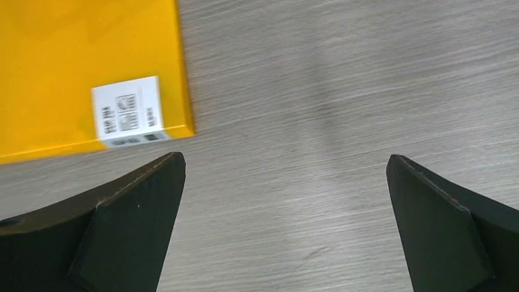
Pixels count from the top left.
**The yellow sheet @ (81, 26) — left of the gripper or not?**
Yes

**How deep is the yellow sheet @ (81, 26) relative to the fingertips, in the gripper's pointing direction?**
217 mm in the pointing direction.

